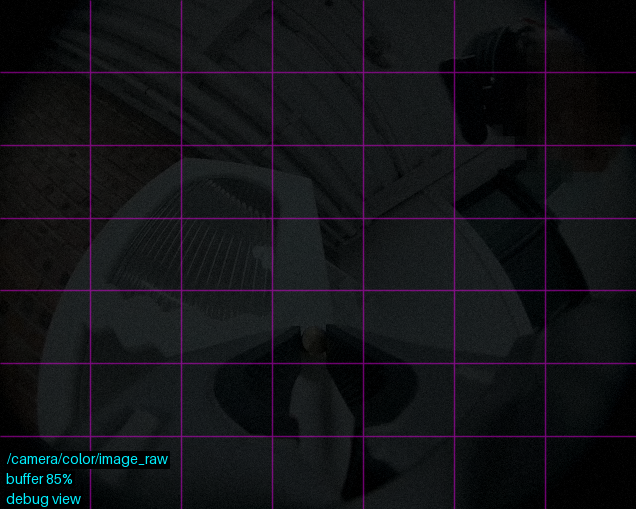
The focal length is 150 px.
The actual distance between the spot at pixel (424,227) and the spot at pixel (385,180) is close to 0.62 metres.
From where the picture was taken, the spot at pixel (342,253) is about 1.59 metres away.
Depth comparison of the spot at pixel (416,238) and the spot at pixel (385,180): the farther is the spot at pixel (385,180).
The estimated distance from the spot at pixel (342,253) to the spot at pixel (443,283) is 0.98 metres.
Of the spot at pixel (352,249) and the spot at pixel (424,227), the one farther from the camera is the spot at pixel (352,249).
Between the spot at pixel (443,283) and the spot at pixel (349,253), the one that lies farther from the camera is the spot at pixel (349,253).
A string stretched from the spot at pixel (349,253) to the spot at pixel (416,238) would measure 0.66 metres.
